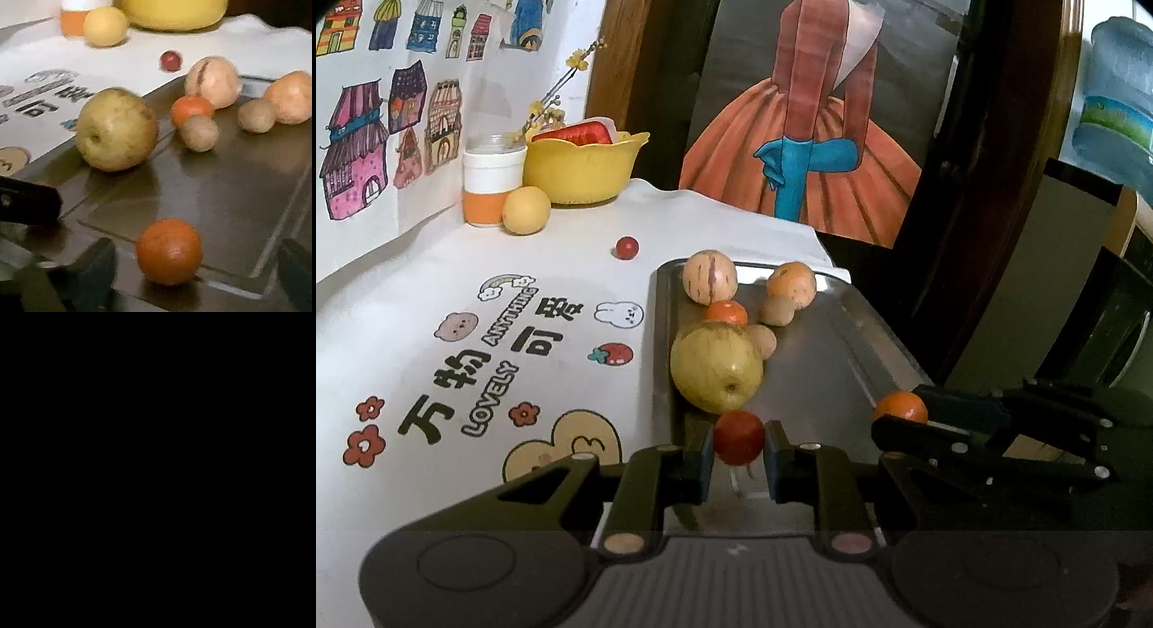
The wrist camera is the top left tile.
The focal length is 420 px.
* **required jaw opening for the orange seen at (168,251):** 1 inch
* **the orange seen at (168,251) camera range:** 7 inches
